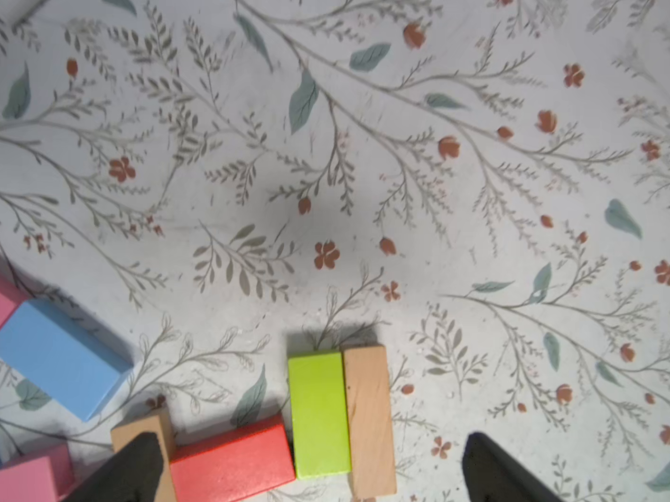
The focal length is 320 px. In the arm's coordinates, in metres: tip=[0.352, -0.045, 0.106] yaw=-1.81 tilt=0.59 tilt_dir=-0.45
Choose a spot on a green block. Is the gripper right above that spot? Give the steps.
Green block: at (315, 371)
Spot straight below the gripper: (290, 384)
Error right in the picture ≈ 0.014 m
Error up in the picture ≈ 0.006 m
Picture right, in the arm's axes = (cos(yaw), sin(yaw)) = (cos(-1.81), sin(-1.81)) = (-0.237, -0.972)
Picture up, in the arm's axes = (-sin(yaw), cos(yaw)) = (0.972, -0.237)
Move = error right × picture right + error up × picture up = 0.014 × (-0.237, -0.972) + 0.006 × (0.972, -0.237) = (0.003, -0.015) m
New position = tip + move = (0.352, -0.045) + (0.003, -0.015) = (0.355, -0.060) m
Length of the move = √(0.003² + (-0.015)²) = 0.015 m
Lined up (within 0.02 m)? 0.015 < 0.02, so yes
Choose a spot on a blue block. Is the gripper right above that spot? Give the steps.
Blue block: at (40, 342)
Spot straight below the gripper: (290, 384)
Error right in the picture ≈ -0.125 m
Error up in the picture ≈ 0.023 m
Picture right, in the arm's axes = (cos(yaw), sin(yaw)) = (cos(-1.81), sin(-1.81)) = (-0.237, -0.972)
Picture up, in the arm's axes = (-sin(yaw), cos(yaw)) = (0.972, -0.237)
Move = error right × picture right + error up × picture up = -0.125 × (-0.237, -0.972) + 0.023 × (0.972, -0.237) = (0.052, 0.116) m
New position = tip + move = (0.352, -0.045) + (0.052, 0.116) = (0.404, 0.071) m
Length of the move = √(0.052² + 0.116²) = 0.127 m
Lined up (within 0.02 m)? 0.127 ≥ 0.02, so no
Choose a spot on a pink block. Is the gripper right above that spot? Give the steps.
Pink block: at (31, 484)
Spot straight below the gripper: (290, 384)
Error right in the picture ≈ -0.126 m
Error up in the picture ≈ -0.041 m
Picture right, in the arm's axes = (cos(yaw), sin(yaw)) = (cos(-1.81), sin(-1.81)) = (-0.237, -0.972)
Picture up, in the arm's axes = (-sin(yaw), cos(yaw)) = (0.972, -0.237)
Move = error right × picture right + error up × picture up = -0.126 × (-0.237, -0.972) + (-0.041) × (0.972, -0.237) = (-0.010, 0.132) m
New position = tip + move = (0.352, -0.045) + (-0.010, 0.132) = (0.342, 0.087) m
Length of the move = √((-0.010)² + 0.132²) = 0.132 m
Lined up (within 0.02 m)? 0.132 ≥ 0.02, so no
